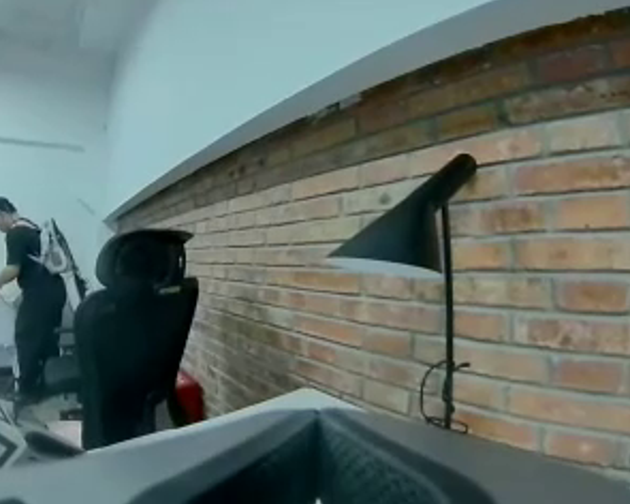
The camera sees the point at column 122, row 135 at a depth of 207.1 centimeters.
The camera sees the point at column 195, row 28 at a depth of 111.2 centimeters.
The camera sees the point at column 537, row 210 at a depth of 44.4 centimeters.
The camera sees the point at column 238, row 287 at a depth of 108.7 centimeters.
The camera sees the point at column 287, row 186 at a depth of 89.0 centimeters.
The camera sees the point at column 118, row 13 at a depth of 215.5 centimeters.
